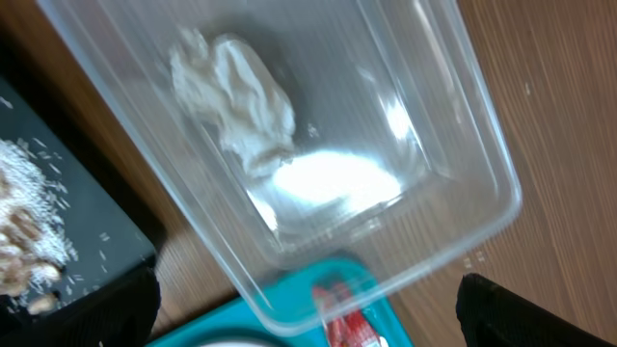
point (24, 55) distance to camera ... 9.8 in
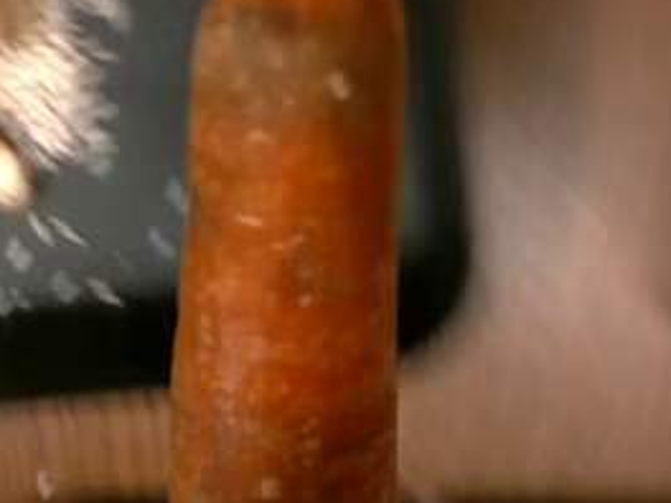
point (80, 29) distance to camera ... 7.6 in
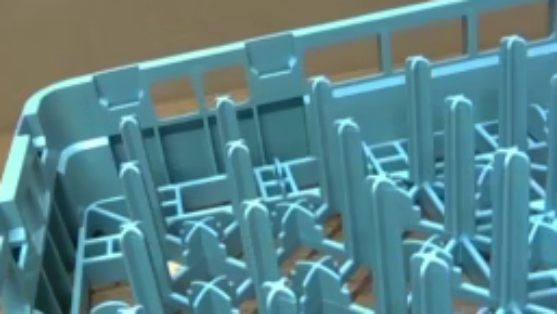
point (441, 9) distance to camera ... 17.1 in
